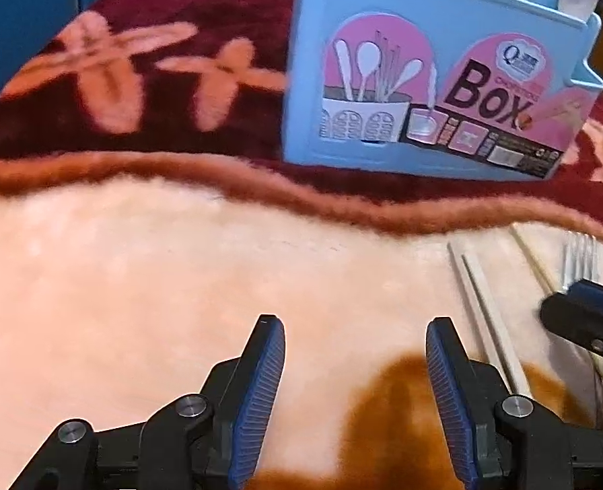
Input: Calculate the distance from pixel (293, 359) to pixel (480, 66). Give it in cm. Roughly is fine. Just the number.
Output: 16
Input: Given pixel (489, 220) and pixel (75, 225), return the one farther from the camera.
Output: pixel (489, 220)
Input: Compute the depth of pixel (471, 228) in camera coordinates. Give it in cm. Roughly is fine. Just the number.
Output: 20
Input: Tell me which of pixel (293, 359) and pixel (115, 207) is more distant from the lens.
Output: pixel (115, 207)
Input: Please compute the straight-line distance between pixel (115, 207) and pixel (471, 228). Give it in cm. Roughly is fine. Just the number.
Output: 18
